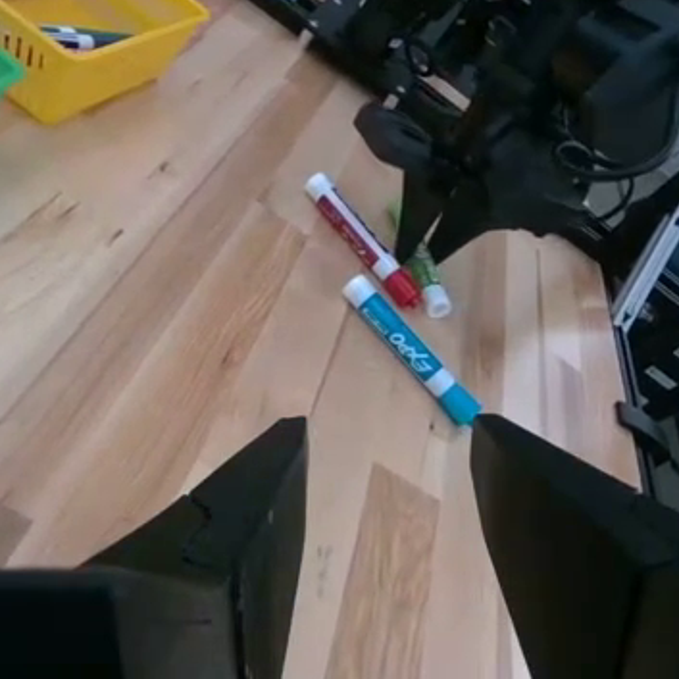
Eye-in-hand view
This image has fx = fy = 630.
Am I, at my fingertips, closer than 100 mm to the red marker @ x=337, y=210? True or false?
false

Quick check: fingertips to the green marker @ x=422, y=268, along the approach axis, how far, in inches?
14.3 in

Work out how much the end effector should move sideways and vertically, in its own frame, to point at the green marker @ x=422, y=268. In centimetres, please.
right: 5.1 cm / down: 5.5 cm

